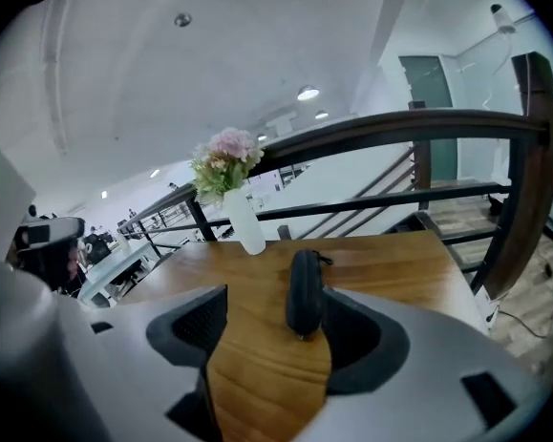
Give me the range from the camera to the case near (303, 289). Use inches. About 7.7 inches from the camera.
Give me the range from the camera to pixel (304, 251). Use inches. About 10.8 inches from the camera.
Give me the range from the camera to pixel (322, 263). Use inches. About 12.0 inches from the camera.
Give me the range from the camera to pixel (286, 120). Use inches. About 196.7 inches from the camera.
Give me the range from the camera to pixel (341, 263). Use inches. About 11.3 inches from the camera.
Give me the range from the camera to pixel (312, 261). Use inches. About 9.7 inches from the camera.
